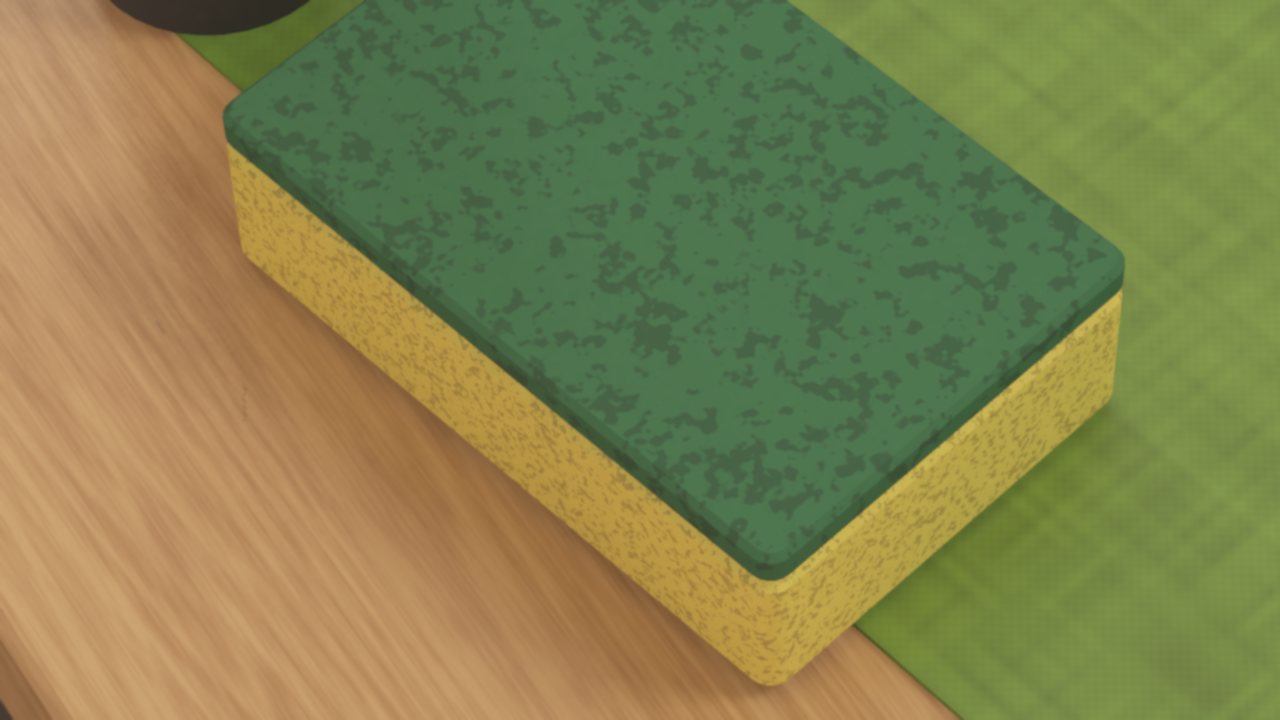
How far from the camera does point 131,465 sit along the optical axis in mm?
663

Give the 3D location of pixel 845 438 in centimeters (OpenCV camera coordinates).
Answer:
(2.7, 1.0, 62.2)

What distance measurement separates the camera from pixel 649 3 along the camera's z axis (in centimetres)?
66.6

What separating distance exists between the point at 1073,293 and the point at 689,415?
0.178 feet

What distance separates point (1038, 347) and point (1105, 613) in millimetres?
39

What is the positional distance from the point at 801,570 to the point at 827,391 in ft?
0.080

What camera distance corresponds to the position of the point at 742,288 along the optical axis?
2.090ft

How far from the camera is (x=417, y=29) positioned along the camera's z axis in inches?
26.14

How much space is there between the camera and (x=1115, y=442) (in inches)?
26.00

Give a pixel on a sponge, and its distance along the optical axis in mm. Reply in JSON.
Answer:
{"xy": [684, 286], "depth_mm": 637}

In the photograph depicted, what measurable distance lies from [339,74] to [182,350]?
47 millimetres

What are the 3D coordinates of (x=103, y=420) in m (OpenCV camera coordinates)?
(-0.075, 0.008, 0.667)

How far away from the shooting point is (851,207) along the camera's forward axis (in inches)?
25.37

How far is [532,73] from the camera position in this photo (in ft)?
2.162

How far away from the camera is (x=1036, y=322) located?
2.075 ft
